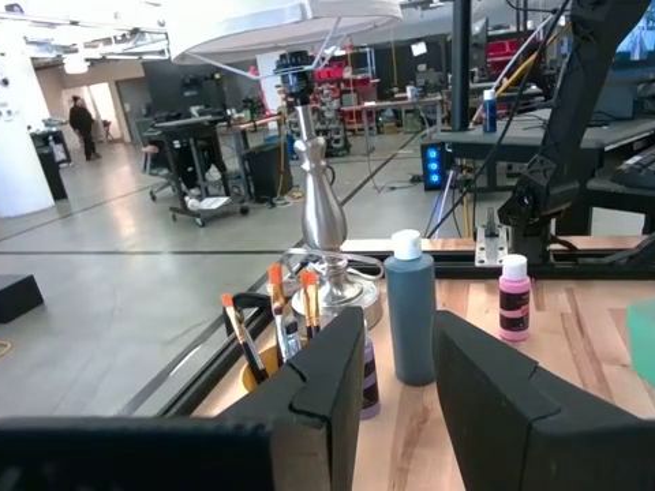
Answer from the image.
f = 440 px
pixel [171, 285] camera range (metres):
3.04
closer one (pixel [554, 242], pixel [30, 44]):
pixel [554, 242]
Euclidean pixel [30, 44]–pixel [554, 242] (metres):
6.33
